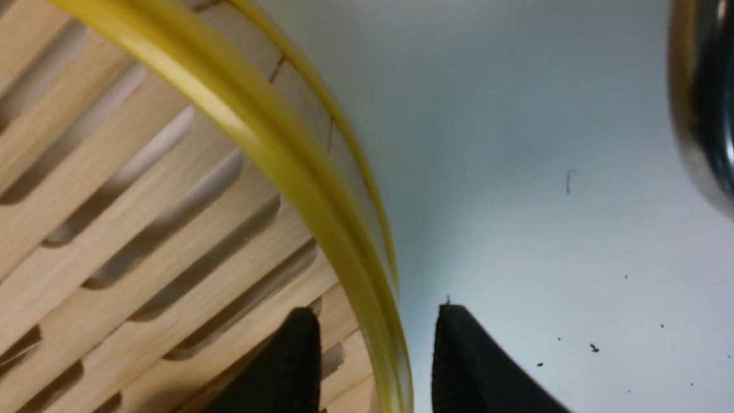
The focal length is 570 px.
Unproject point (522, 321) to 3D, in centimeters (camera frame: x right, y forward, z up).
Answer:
(4.9, 18.3, -3.6)

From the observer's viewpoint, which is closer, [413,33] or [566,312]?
[413,33]

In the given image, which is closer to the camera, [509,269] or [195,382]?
[195,382]

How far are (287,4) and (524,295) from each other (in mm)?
110

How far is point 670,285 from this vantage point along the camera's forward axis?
181mm

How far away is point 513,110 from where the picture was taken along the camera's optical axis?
0.511ft

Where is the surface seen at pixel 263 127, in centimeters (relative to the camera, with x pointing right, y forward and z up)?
(-1.6, 9.1, 1.3)

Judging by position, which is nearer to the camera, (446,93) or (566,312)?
(446,93)

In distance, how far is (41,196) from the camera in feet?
0.422

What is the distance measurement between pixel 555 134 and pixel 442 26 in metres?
0.044

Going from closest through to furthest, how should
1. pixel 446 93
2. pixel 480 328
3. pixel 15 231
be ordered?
pixel 480 328, pixel 15 231, pixel 446 93

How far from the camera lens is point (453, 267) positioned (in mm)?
173

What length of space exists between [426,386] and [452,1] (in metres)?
0.120

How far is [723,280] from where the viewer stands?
0.181m

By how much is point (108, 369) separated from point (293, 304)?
5.1cm

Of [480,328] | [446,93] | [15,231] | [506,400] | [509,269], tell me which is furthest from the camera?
[509,269]

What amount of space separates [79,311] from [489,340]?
0.101 m

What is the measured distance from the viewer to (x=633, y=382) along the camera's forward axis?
0.195m

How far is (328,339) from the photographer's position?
14.7 centimetres

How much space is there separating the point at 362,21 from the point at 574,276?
0.327ft

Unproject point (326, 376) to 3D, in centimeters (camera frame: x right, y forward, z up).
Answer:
(-1.1, 15.4, -4.6)

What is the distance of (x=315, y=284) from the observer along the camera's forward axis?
0.457 feet

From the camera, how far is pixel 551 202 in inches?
6.57
